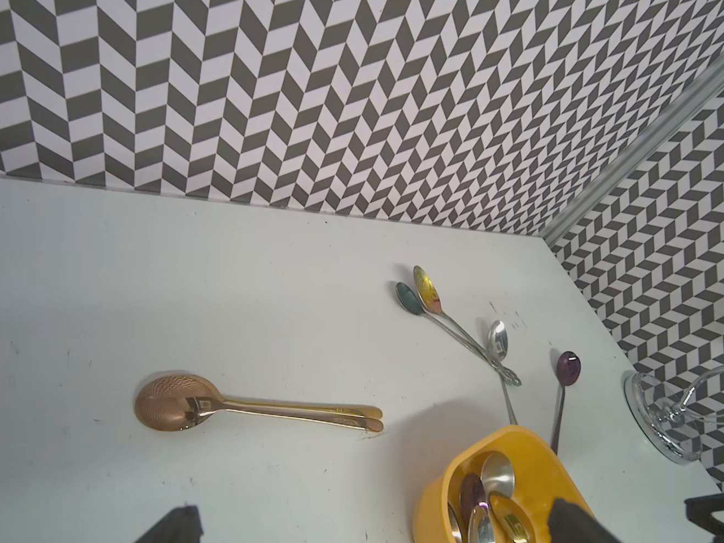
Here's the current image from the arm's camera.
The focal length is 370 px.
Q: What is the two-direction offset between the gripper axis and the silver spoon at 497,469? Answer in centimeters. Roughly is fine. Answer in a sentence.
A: The in-plane displacement from the gripper axis to the silver spoon at 497,469 amounts to 15 centimetres right and 22 centimetres down.
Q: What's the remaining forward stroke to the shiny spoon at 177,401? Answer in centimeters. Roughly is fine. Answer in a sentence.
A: The forward distance from the fingertips along the gripper's pointing direction to the shiny spoon at 177,401 is 16 centimetres.
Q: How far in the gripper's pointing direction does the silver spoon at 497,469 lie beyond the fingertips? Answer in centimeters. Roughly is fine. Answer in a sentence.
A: The along-axis distance from the fingertips to the silver spoon at 497,469 works out to 19 centimetres.
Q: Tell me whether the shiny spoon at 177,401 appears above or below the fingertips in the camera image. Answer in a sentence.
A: In the camera image, the shiny spoon at 177,401 is above the fingertips.
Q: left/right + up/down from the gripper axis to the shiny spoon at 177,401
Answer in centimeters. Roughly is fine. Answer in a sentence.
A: Aligning the claw with the shiny spoon at 177,401 in the gripper frame takes 14 centimetres left and 11 centimetres down.
